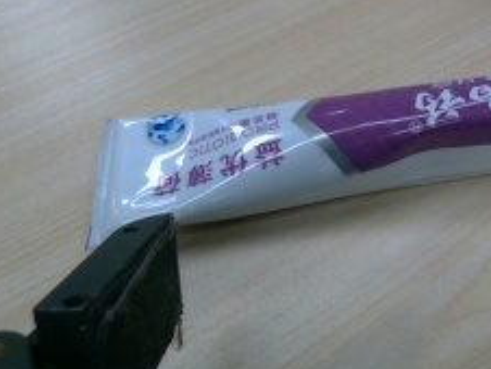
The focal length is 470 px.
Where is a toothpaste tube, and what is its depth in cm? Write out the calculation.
Location: (220, 163)
Edge pixels: (418, 86), (433, 180)
Span in pixels = √((433 − 418)² + (180 − 86)²) = 95 px
Actual span ≈ 2.9 cm
Depth = focal length × actual span / span in pixels = 470 × 2.9 / 95 = 14.3 cm
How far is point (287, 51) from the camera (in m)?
0.183
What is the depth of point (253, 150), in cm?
13.3
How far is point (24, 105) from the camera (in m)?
0.168
